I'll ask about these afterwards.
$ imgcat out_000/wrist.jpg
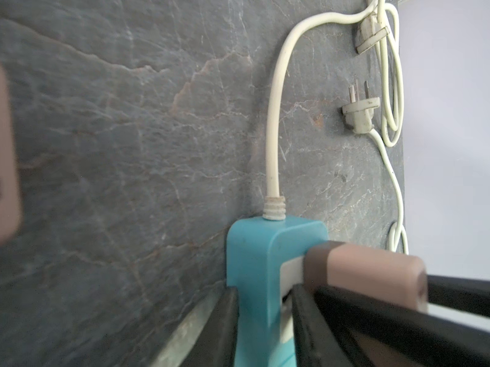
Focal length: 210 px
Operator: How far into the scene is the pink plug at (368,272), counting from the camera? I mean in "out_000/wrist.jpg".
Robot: 76 millimeters.
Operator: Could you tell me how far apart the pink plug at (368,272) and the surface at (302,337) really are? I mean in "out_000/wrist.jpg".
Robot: 33 millimeters.
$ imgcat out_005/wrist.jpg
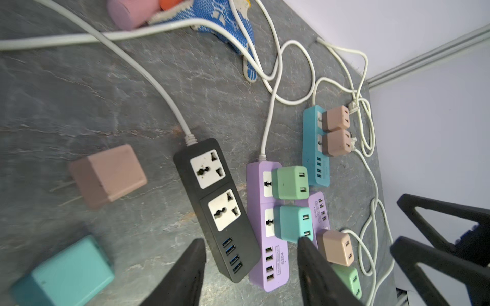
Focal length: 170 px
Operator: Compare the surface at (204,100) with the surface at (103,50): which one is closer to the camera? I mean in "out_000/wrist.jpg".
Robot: The surface at (103,50).
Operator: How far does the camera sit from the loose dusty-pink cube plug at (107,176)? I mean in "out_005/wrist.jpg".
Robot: 150 millimeters.
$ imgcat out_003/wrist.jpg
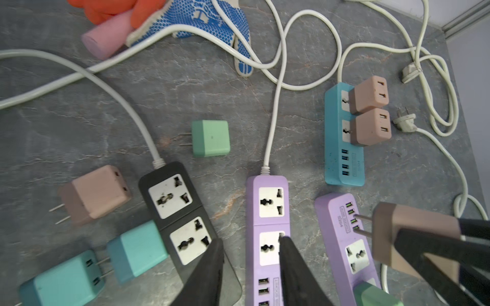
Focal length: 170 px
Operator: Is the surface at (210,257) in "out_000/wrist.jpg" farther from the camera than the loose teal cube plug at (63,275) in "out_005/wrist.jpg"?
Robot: No.
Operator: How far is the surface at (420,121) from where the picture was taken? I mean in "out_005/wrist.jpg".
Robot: 599 millimeters.
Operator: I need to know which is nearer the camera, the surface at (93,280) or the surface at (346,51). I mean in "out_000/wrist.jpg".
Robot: The surface at (93,280).
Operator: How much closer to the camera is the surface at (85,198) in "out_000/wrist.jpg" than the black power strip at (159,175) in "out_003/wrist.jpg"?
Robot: 109 millimeters.
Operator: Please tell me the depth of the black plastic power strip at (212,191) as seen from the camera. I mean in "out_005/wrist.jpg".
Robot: 198 millimeters.
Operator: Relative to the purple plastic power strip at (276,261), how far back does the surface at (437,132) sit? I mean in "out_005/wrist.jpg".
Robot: 325 millimeters.
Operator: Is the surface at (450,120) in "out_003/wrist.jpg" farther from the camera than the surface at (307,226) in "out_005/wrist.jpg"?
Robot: Yes.
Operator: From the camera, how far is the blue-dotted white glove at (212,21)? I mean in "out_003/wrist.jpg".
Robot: 255 millimeters.
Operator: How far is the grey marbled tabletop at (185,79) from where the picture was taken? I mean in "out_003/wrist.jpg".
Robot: 246 millimeters.
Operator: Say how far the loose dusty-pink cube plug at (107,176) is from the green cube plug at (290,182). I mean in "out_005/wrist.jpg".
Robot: 193 millimeters.
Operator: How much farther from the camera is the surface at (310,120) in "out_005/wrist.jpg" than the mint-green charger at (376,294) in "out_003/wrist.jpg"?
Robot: 157 millimeters.
